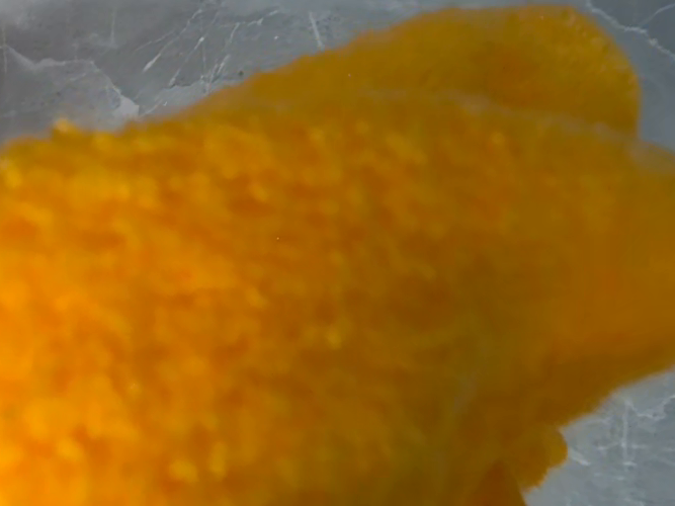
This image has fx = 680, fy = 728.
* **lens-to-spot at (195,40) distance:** 0.320 meters
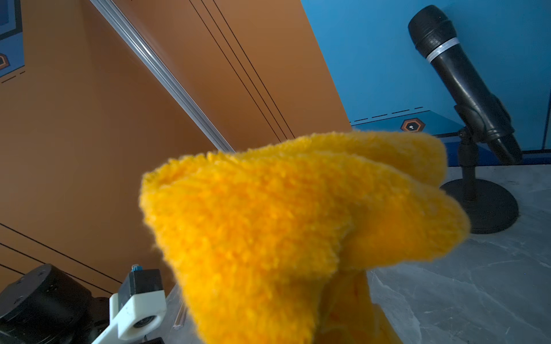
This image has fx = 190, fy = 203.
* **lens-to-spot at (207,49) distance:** 0.597 meters
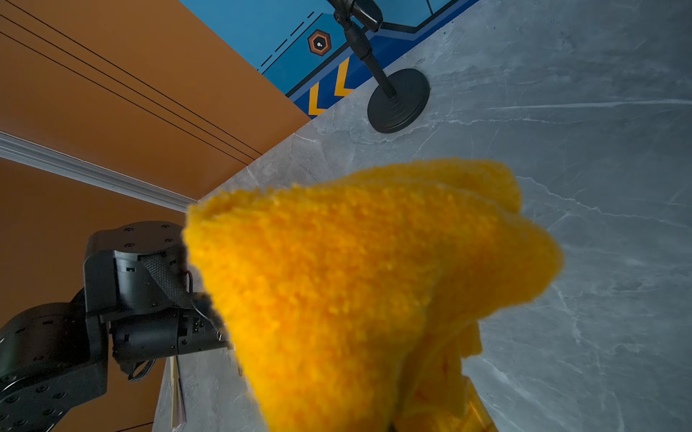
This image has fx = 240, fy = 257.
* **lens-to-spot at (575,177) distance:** 0.258 meters
